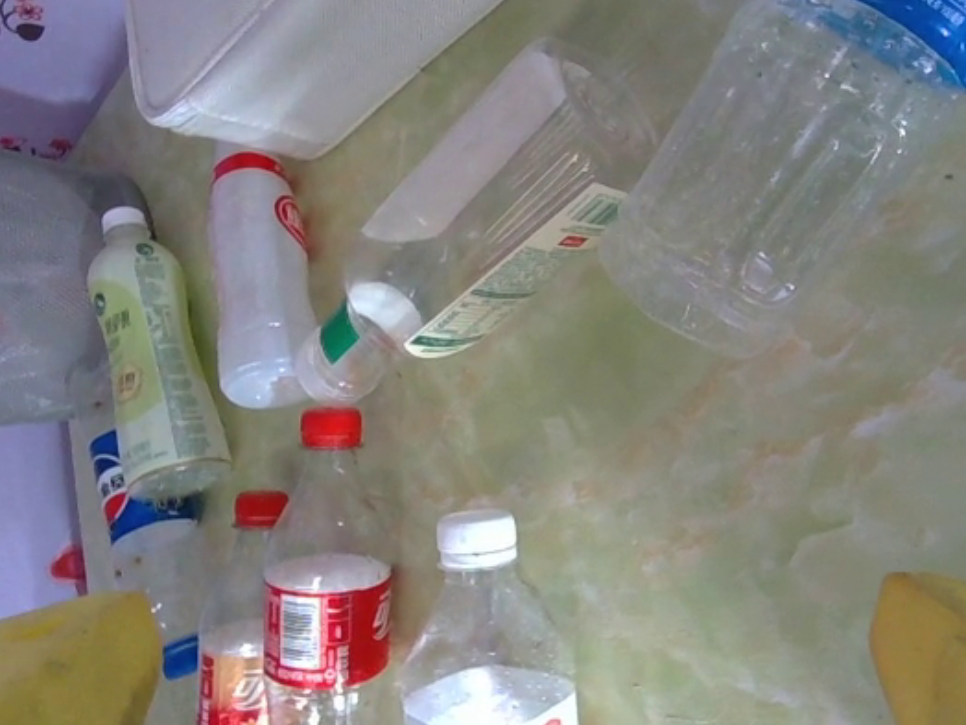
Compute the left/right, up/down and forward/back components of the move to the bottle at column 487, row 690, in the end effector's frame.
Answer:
0.6 centimetres left / 16.1 centimetres down / 11.9 centimetres forward.
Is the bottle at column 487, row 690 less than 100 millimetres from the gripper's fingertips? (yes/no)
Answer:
No.
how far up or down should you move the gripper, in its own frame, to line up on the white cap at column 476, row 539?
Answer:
11.7 centimetres down.
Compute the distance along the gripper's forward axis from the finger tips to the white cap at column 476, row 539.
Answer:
15.3 centimetres.
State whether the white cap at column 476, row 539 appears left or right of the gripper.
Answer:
Left.
